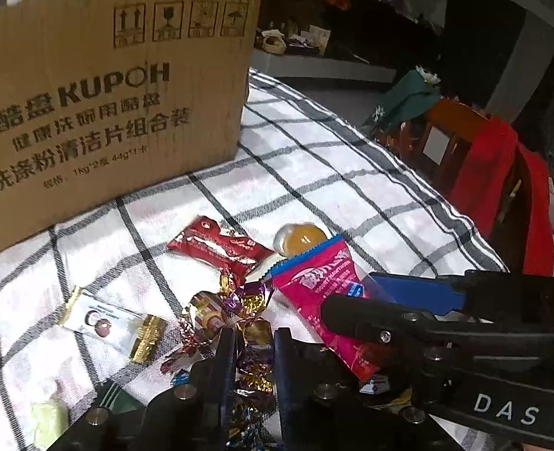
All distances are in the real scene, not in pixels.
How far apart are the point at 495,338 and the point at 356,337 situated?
0.058 m

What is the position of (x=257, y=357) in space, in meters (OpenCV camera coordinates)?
(-0.007, 0.054, 0.109)

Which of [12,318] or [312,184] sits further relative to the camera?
[312,184]

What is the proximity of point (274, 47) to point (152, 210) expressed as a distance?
2141 mm

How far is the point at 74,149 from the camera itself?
13.4cm

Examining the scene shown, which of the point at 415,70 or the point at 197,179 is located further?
the point at 415,70

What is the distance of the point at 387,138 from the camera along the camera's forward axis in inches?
18.22

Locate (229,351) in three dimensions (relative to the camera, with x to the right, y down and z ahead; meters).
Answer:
(-0.016, 0.044, 0.094)

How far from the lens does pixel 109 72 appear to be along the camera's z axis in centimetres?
11.9

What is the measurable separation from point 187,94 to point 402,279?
0.541 ft

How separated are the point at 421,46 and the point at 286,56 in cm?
238.6

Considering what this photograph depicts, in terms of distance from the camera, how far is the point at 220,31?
14.4 cm

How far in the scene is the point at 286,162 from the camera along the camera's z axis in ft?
0.829

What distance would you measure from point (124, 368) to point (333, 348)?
0.330 feet

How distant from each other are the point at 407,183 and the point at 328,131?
0.105 meters

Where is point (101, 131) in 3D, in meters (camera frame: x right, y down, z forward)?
(-0.099, -0.058, 0.141)

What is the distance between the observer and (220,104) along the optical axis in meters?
0.187

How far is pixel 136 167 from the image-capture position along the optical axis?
177 mm

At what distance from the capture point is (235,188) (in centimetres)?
21.5

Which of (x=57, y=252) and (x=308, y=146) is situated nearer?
(x=57, y=252)

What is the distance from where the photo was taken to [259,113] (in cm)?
31.4

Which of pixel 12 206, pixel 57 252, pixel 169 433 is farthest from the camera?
pixel 57 252

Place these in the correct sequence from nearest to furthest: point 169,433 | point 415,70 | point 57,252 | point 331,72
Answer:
point 169,433 → point 57,252 → point 415,70 → point 331,72
